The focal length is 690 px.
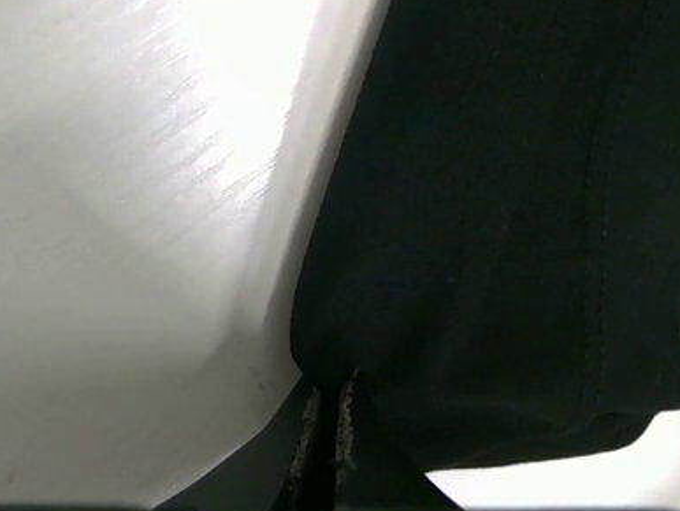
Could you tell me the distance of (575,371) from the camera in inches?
7.86

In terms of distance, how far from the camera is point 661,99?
0.188 metres

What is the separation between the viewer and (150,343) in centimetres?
12.0

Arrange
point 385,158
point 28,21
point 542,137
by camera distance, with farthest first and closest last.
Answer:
1. point 542,137
2. point 385,158
3. point 28,21

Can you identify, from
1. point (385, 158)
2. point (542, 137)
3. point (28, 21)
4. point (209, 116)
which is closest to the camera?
point (28, 21)

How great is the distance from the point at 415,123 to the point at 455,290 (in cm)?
4.1

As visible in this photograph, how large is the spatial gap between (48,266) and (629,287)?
169 mm

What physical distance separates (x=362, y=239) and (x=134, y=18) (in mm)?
58

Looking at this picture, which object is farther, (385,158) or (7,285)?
(385,158)

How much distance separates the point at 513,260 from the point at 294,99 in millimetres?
75

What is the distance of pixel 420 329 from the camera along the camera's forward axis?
0.155 m

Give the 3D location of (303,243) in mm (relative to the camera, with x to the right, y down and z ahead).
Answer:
(-7, -2, 135)

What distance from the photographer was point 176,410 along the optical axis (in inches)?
5.04

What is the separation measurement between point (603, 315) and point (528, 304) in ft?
0.123

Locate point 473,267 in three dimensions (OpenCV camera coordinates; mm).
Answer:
(31, 3, 159)

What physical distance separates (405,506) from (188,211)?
63 millimetres

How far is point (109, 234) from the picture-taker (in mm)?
110

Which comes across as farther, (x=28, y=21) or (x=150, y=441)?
(x=150, y=441)

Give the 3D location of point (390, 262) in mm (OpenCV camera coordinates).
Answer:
(11, 2, 144)

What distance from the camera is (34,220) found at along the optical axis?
0.102 m

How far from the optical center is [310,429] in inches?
4.28

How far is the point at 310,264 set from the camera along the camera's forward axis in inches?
5.28

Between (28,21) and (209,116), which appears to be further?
(209,116)
